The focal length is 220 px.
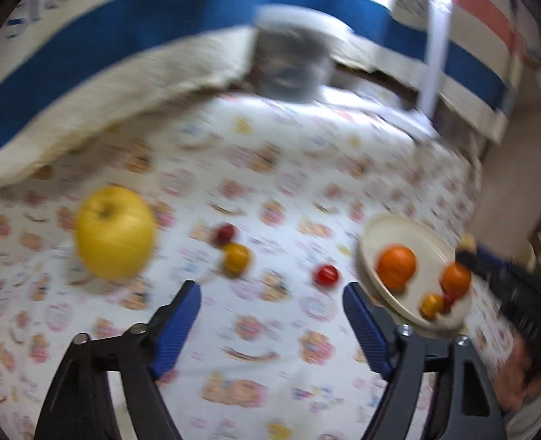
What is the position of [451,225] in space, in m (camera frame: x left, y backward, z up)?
(-0.443, -0.414, -0.011)

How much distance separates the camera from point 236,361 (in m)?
0.148

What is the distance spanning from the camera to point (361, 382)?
14.1 cm

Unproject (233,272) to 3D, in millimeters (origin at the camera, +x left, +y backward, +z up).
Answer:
(35, -207, -50)

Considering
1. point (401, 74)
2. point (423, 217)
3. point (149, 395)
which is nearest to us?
point (149, 395)

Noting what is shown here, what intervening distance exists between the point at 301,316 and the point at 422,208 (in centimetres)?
32.7

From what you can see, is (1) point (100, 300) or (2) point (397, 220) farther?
(2) point (397, 220)

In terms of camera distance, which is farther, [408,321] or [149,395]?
[408,321]

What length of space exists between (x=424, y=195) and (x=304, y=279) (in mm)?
298

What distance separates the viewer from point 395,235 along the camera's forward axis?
0.977 feet

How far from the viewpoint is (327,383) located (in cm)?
14.1

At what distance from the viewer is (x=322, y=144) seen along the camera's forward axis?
234 millimetres

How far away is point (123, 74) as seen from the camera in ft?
0.359

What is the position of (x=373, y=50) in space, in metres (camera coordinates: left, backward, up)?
(-0.141, -0.217, 0.234)

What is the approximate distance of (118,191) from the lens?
163 millimetres

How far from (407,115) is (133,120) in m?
0.382

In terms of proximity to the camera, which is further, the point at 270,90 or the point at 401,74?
the point at 401,74

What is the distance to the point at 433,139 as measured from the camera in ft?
0.935

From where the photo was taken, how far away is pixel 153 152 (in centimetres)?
18.9

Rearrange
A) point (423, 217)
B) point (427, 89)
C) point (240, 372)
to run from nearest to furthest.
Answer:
point (240, 372), point (427, 89), point (423, 217)

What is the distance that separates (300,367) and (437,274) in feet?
0.803

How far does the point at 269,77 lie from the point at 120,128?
159 mm

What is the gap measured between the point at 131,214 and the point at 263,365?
0.531 ft
